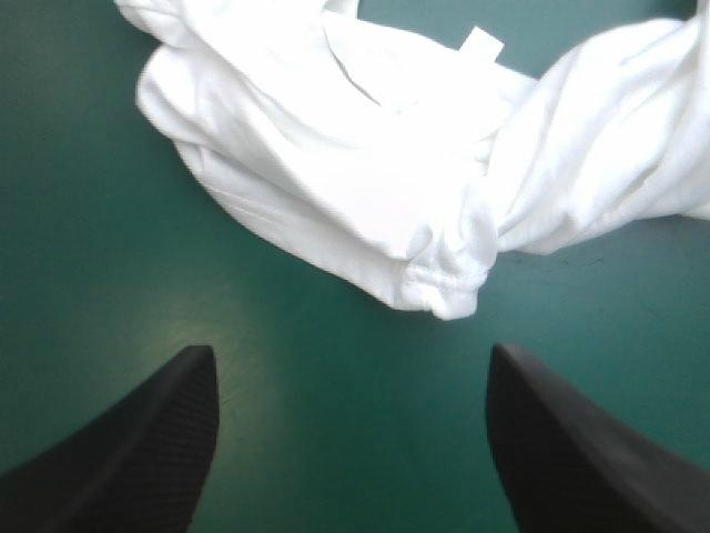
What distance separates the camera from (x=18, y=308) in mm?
262

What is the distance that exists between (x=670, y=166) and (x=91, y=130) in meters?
0.253

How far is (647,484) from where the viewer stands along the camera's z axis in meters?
0.068

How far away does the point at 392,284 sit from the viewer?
229 millimetres

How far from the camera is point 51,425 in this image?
0.853 feet

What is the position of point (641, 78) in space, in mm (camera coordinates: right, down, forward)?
(119, -66, 226)

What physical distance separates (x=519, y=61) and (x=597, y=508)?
0.678 feet

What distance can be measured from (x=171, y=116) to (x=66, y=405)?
5.76 inches

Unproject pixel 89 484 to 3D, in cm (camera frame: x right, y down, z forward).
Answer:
(-3.2, 3.0, 6.8)

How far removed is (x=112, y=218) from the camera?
0.844 ft

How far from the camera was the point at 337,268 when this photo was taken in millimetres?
240

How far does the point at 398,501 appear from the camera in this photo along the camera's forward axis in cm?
24.7

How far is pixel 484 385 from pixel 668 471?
0.176 metres

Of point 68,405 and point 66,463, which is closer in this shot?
point 66,463

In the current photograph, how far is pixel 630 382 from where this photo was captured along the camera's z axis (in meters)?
0.237

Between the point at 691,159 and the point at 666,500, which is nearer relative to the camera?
the point at 666,500

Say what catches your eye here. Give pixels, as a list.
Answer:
- T-shirt (366,167)

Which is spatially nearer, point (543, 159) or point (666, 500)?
point (666, 500)
